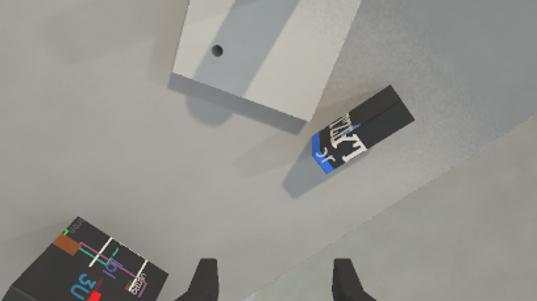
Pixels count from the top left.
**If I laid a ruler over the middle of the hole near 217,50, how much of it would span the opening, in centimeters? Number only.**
0.7

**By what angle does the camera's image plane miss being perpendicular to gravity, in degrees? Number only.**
25

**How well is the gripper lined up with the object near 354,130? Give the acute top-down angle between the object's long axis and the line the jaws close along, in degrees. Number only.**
37

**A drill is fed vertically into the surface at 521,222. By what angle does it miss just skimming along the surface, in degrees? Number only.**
0

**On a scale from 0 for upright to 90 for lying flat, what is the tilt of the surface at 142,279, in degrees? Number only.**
0

